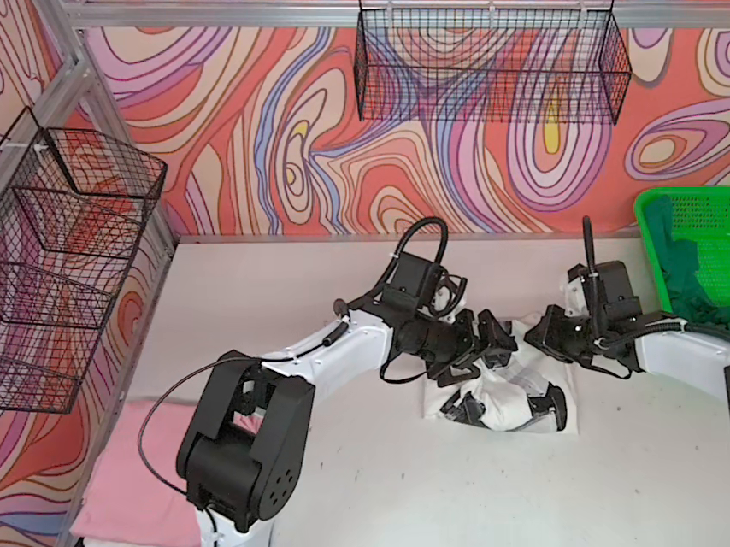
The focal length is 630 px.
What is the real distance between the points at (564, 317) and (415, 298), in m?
0.257
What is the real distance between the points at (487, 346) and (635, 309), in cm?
20.1
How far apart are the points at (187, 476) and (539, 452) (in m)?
0.549
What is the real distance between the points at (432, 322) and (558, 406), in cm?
25.5
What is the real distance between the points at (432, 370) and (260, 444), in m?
0.385
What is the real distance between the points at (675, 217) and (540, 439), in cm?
50.2
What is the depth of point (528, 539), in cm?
86.8
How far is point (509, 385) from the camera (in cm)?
99.8
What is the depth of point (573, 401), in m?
0.975
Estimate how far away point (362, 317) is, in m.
0.711
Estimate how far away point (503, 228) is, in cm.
128.0
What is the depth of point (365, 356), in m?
0.687
